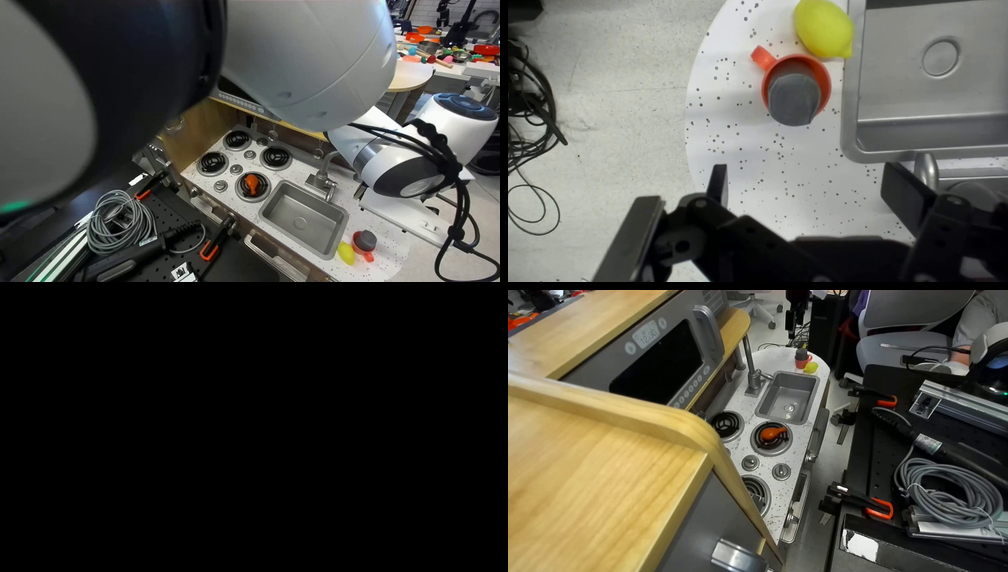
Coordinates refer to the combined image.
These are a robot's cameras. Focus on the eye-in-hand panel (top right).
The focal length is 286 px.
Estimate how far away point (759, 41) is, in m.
0.263
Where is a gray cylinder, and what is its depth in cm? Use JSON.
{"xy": [794, 100], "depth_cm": 21.1}
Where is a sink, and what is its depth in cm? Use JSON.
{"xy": [850, 113], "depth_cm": 28.2}
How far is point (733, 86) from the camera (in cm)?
28.0
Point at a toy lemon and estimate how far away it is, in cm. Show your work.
Pixel: (823, 28)
Endpoints: (795, 29), (854, 29)
Size in the image = 854 - 795 = 59 px
Real size ≈ 4.7 cm
Depth = focal length · real size / size in the image = 286 · 4.7 / 59 = 22.8 cm
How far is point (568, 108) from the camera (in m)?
0.870
